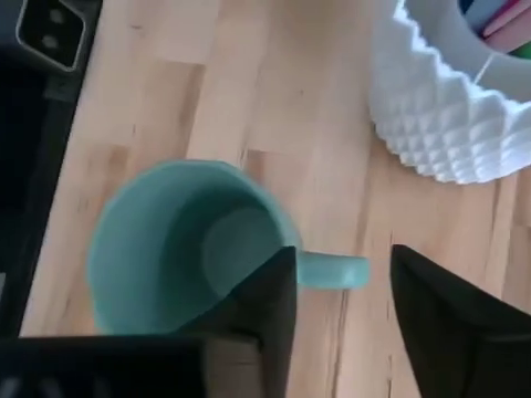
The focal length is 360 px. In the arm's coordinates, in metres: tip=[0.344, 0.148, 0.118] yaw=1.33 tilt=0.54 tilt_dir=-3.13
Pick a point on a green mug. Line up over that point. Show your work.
Green mug: at (194, 226)
Going straight down, the gripper lands at: (353, 260)
Offset right in the picture ≈ -0.096 m
Offset up in the picture ≈ 0.020 m
Picture right, in the arm's axes = (cos(yaw), sin(yaw)) = (cos(1.33), sin(1.33)) = (0.238, 0.971)
Picture up, in the arm's axes = (-sin(yaw), cos(yaw)) = (-0.971, 0.238)
Move = offset right × picture right + offset up × picture up = -0.096 × (0.238, 0.971) + 0.020 × (-0.971, 0.238) = (-0.042, -0.088) m
Goal = tip + move = (0.344, 0.148) + (-0.042, -0.088) = (0.302, 0.060) m
Length of the move = √((-0.042)² + (-0.088)²) = 0.098 m
Lined up already (within 0.02 m)? 0.098 ≥ 0.02, so no
